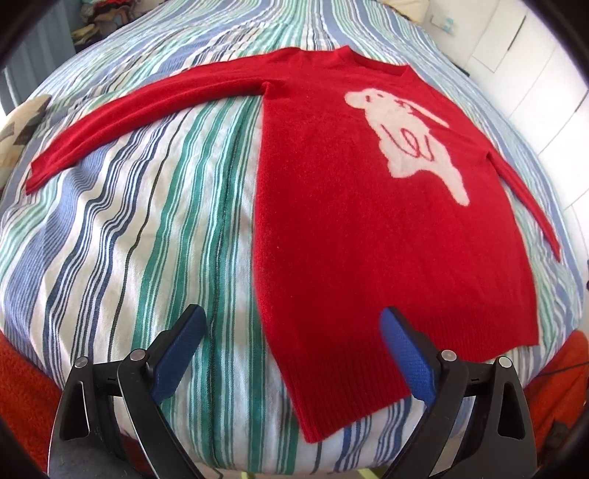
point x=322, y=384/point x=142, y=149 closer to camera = point x=322, y=384
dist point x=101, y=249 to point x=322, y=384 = 155 mm
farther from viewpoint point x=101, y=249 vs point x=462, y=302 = point x=462, y=302
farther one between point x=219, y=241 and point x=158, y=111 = point x=158, y=111
